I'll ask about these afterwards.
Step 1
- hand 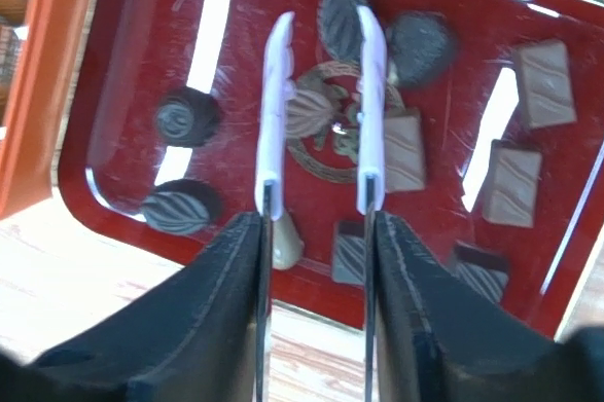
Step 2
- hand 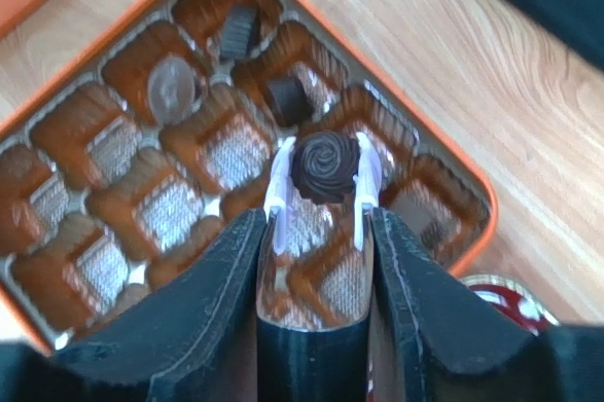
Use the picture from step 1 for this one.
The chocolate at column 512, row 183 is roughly 22 millimeters across.
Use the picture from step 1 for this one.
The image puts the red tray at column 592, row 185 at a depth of 285 millimeters.
